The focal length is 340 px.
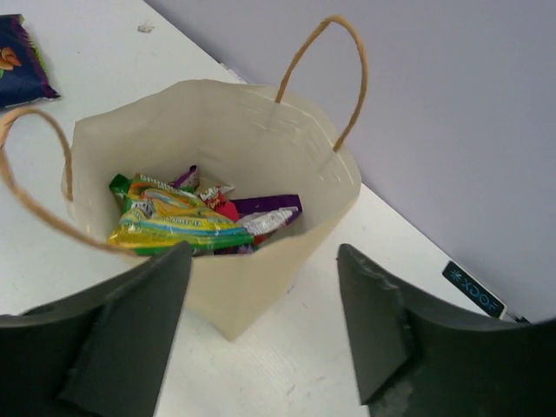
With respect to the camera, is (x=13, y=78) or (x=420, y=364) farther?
(x=13, y=78)

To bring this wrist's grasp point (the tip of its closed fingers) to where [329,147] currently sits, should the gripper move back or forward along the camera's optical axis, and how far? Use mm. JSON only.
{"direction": "forward", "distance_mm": 169}

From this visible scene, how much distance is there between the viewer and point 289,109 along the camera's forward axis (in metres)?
0.330

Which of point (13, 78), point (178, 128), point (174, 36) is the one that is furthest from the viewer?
point (174, 36)

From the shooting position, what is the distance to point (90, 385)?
7.1cm

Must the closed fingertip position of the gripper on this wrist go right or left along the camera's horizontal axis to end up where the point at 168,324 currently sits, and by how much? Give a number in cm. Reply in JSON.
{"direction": "left", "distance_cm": 3.2}

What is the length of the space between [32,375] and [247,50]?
637 mm

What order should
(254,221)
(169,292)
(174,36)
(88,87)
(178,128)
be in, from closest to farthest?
(169,292) → (178,128) → (254,221) → (88,87) → (174,36)

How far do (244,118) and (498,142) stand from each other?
301mm

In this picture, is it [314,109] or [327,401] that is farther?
[327,401]

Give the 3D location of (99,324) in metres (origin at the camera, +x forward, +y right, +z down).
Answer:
(0.073, -0.039, 0.024)

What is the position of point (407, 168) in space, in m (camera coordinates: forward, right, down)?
(0.519, 0.198, -0.070)

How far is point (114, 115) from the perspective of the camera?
0.273 metres

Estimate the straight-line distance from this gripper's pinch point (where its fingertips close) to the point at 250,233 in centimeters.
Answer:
21.8

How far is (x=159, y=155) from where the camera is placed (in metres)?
0.372

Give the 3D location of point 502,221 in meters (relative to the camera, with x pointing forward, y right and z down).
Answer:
(0.463, 0.309, 0.011)

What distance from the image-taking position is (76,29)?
2.119 ft

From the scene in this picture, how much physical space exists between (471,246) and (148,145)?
484 millimetres

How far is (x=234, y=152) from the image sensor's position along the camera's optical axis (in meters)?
0.407

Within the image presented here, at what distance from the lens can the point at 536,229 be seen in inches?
17.16

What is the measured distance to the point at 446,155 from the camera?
461 millimetres

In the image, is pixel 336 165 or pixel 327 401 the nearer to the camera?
pixel 336 165

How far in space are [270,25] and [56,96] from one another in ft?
1.235

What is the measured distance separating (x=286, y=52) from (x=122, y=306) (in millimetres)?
544

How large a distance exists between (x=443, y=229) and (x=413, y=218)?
0.051 m

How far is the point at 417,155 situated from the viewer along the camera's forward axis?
493 millimetres

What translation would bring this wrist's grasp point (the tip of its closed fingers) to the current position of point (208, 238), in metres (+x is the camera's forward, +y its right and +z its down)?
(0.182, -0.062, 0.008)
